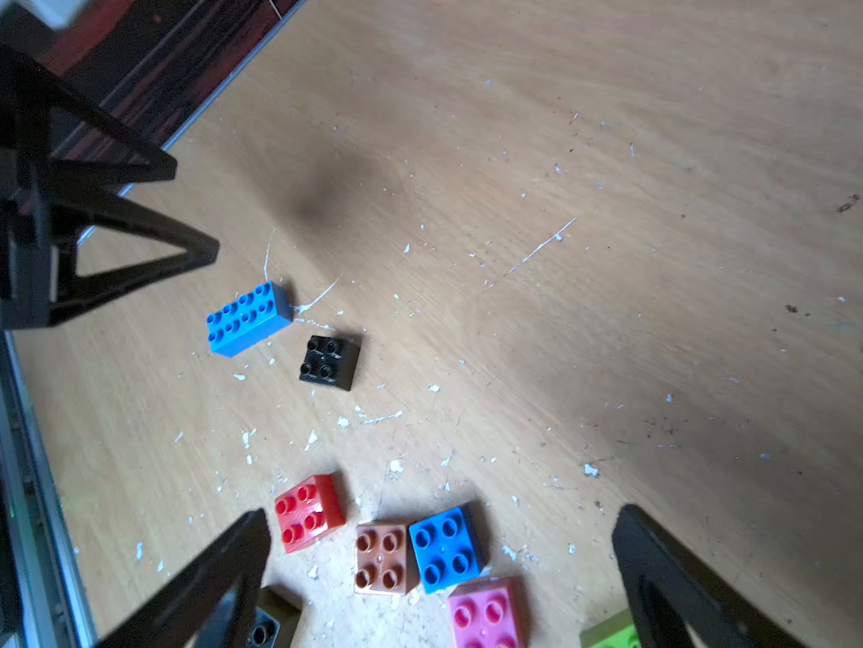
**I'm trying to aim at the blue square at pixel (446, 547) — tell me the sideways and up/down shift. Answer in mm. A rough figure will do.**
7mm to the right and 99mm down to line up with the blue square at pixel (446, 547).

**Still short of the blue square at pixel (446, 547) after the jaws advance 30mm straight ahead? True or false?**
true

